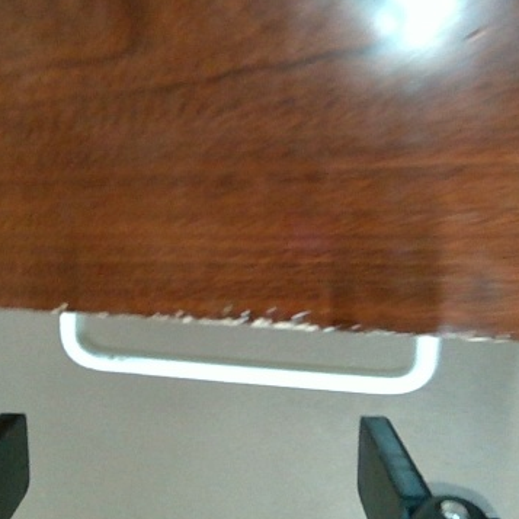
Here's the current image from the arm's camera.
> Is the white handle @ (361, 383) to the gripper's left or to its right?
right
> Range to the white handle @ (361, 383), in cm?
approximately 24.0 centimeters
